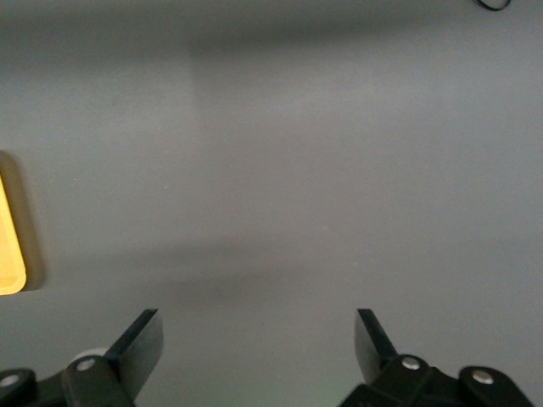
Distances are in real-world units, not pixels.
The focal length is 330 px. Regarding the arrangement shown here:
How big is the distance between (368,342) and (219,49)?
1.739 feet

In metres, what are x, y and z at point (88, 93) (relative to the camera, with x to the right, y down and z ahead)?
(-0.315, -0.190, 0.555)

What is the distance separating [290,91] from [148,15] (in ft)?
0.85

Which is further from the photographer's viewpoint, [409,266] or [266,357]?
[266,357]

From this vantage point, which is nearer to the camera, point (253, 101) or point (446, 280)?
point (253, 101)

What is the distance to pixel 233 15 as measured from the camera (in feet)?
1.73

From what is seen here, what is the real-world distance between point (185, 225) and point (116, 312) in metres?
0.22

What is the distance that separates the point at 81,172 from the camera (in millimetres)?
580

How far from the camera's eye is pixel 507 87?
53.9 centimetres

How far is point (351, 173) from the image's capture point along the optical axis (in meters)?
0.57

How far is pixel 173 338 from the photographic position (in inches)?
25.05

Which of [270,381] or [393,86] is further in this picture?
[270,381]

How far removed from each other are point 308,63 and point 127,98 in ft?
1.02

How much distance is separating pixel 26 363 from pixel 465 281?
869 mm

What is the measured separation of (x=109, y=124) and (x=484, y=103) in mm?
637

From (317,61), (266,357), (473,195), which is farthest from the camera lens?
(266,357)

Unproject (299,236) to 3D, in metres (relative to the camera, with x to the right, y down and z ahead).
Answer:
(0.046, 0.056, 0.593)

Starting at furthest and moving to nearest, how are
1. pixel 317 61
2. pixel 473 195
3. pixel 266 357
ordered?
pixel 266 357 > pixel 473 195 > pixel 317 61

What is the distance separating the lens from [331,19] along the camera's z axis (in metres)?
0.53

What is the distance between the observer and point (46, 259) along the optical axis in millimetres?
611

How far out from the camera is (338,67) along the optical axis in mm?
538

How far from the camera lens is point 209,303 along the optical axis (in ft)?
2.04

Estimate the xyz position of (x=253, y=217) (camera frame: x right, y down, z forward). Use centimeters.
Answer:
(-3.6, 2.3, 58.8)
